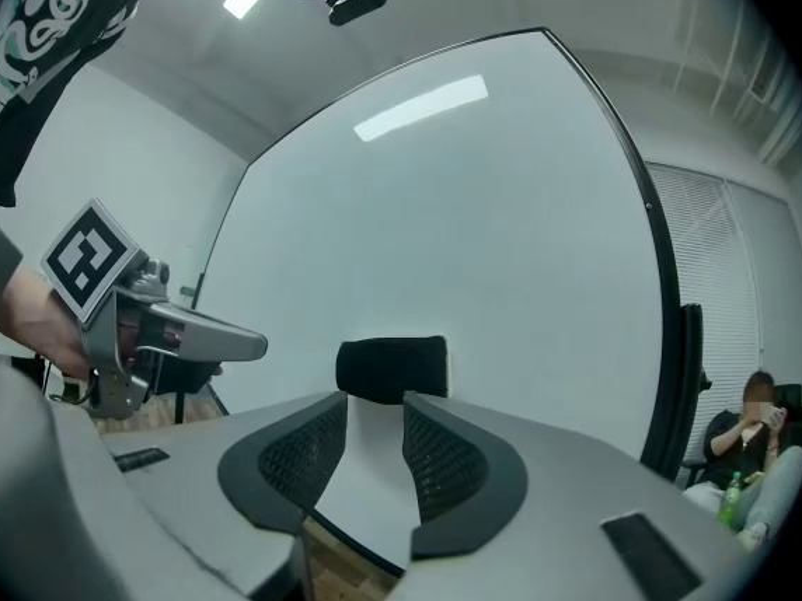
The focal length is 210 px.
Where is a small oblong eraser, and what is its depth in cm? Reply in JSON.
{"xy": [391, 366], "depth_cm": 16.2}
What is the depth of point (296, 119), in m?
2.176
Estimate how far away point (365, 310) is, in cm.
23.8
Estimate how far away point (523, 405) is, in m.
0.129
